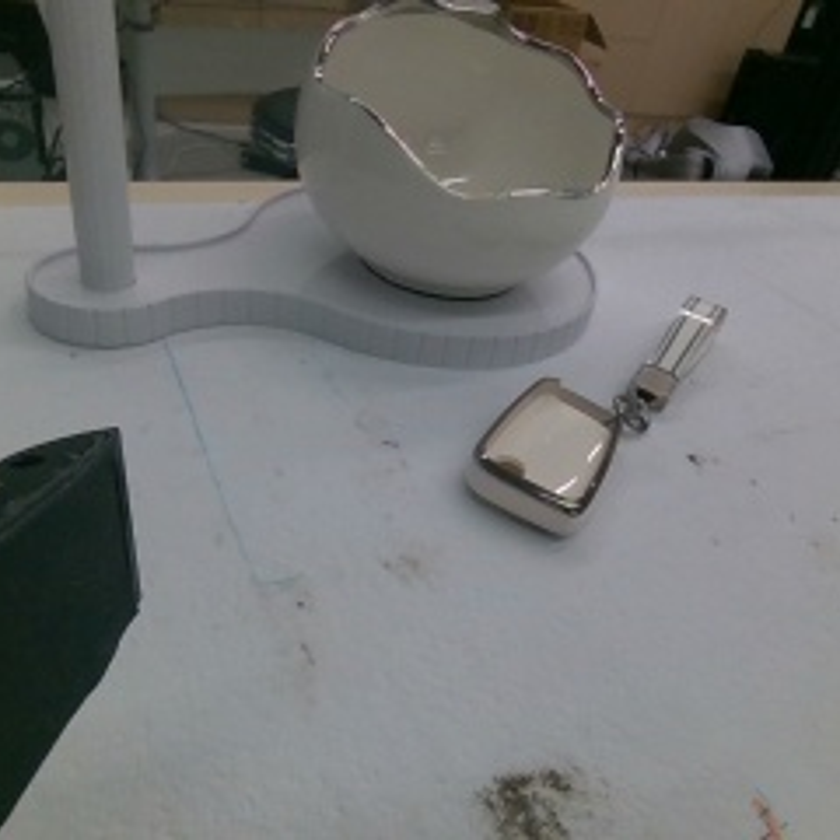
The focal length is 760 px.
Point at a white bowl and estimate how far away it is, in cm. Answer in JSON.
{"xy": [460, 124], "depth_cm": 36.1}
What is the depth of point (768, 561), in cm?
24.4
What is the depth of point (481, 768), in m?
0.173
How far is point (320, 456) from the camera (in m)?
0.252
